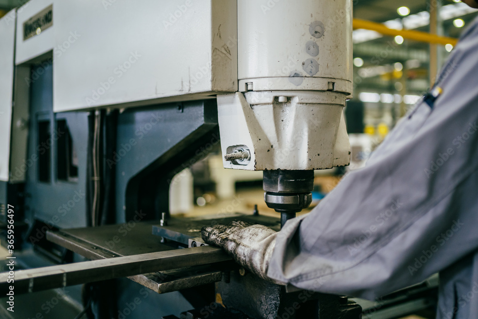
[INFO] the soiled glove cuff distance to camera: 1164mm
